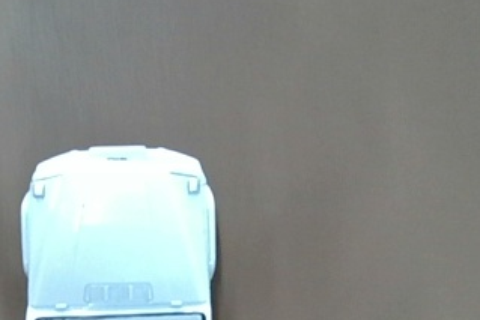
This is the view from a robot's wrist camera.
I'm curious how wide the white hood is. (in cm) Reply in plain English.
Best guess: 5.2 centimetres.

